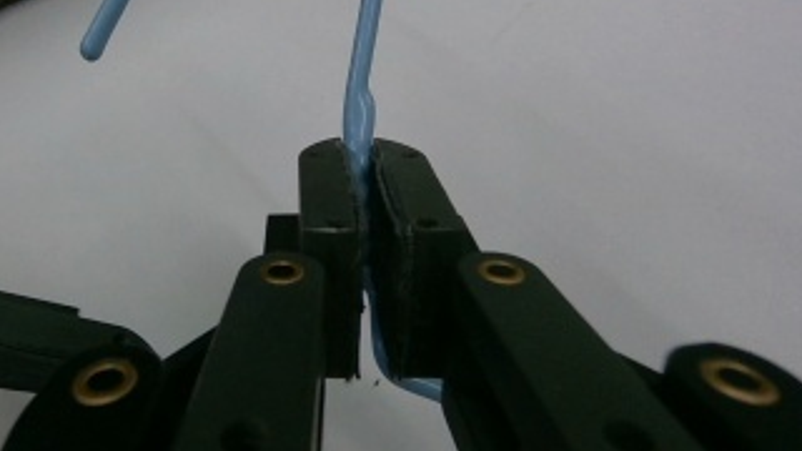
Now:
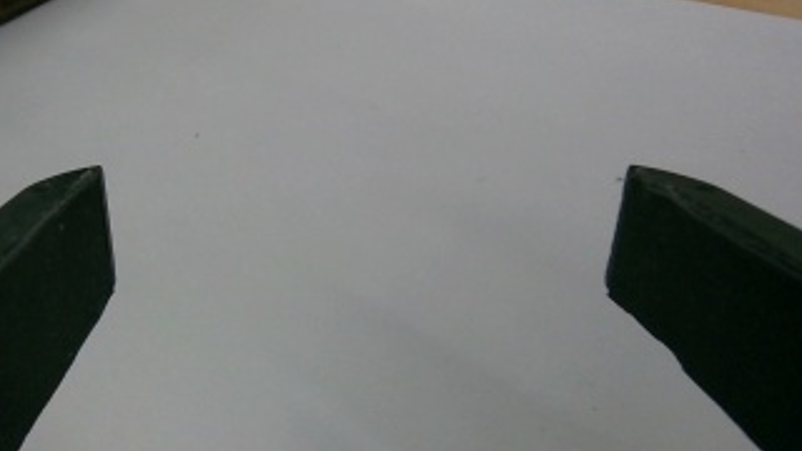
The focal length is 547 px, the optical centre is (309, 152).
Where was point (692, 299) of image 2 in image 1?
on the gripper
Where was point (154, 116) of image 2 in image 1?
hidden
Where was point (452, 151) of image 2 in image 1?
out of view
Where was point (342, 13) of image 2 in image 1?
[663, 105]
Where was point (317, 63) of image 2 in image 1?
[628, 238]
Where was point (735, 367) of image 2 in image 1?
on the gripper
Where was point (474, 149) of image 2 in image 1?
out of view
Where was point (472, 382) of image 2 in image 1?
out of view
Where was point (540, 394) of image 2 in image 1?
out of view
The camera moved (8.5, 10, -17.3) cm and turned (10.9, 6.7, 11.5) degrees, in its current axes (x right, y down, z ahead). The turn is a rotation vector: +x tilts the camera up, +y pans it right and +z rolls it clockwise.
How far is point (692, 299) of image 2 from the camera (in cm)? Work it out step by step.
Match in image 1: it moves with the camera, so can't triangulate
Depth ≈ 7.8 cm
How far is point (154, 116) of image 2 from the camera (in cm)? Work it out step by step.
Match in image 1: hidden, so can't triangulate
Depth ≈ 33.2 cm
